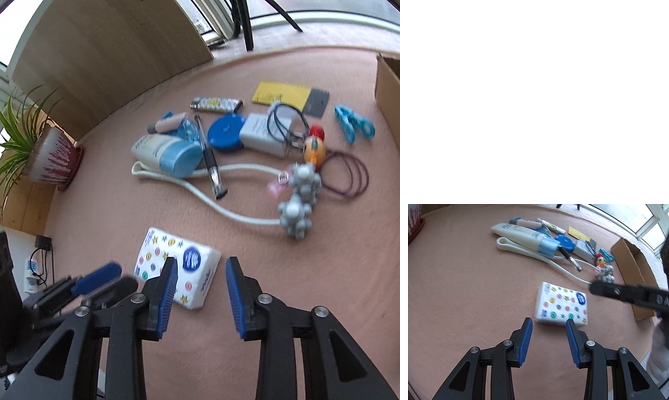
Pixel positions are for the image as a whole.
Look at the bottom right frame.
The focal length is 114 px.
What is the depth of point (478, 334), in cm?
11.8
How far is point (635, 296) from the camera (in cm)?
9.2
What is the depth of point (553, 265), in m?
0.20
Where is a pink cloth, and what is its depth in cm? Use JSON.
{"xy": [465, 275], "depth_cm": 14.1}
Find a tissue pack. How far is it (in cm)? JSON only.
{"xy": [562, 305], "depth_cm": 15.3}
